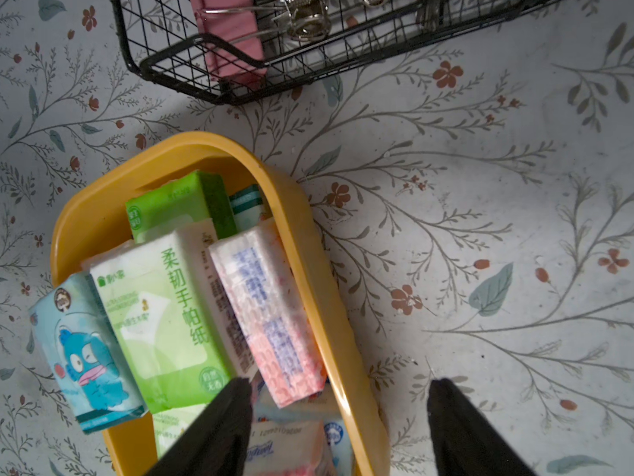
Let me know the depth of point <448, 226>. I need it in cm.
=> 17.2
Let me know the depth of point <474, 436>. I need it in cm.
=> 6.7
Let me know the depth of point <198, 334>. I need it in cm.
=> 13.4
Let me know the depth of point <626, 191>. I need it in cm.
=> 13.7
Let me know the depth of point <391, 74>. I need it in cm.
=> 17.2
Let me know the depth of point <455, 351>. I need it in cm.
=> 18.0
